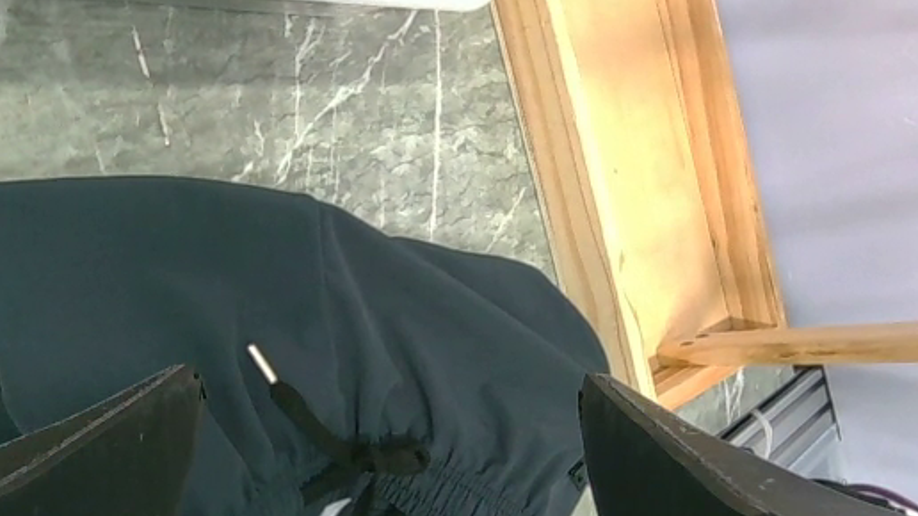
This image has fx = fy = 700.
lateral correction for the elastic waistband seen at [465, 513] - Right by 3.1cm
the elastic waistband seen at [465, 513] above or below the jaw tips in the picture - Below
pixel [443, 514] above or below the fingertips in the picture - Below
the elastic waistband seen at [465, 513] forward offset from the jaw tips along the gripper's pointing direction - 7.1cm
